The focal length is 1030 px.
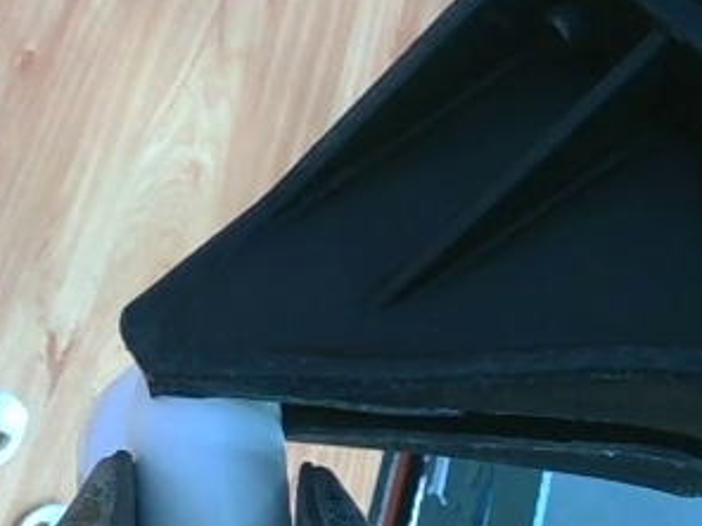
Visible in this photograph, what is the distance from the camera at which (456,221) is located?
0.133 m

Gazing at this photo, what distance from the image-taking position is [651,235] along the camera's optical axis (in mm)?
130

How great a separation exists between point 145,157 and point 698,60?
12.74 inches

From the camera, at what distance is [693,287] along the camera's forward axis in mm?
125

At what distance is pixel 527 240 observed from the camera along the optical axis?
0.134 meters

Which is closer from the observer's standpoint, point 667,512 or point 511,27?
point 511,27

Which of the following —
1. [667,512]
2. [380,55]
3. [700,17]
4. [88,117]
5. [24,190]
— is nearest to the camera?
[700,17]

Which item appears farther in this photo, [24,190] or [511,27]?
[24,190]

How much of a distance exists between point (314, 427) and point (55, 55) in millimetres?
286

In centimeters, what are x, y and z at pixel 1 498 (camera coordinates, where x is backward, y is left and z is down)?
(-34.9, 12.5, 8.4)

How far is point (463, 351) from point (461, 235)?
15 mm

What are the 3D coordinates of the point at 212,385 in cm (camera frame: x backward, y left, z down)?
(-13.8, 1.9, 1.7)

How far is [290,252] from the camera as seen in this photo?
142 millimetres

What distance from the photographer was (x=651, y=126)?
0.135 meters

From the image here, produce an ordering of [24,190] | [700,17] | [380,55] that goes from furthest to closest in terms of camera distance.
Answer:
[380,55], [24,190], [700,17]

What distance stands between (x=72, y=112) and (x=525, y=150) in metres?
0.290

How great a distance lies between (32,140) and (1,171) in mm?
19

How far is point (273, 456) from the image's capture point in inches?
5.43

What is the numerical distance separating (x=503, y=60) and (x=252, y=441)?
0.062 meters

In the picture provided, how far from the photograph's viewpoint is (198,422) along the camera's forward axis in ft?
0.447

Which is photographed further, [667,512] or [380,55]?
[667,512]

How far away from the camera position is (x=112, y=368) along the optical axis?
0.396 metres

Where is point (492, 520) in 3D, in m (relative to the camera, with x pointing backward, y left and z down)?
(-0.596, -0.081, 0.150)
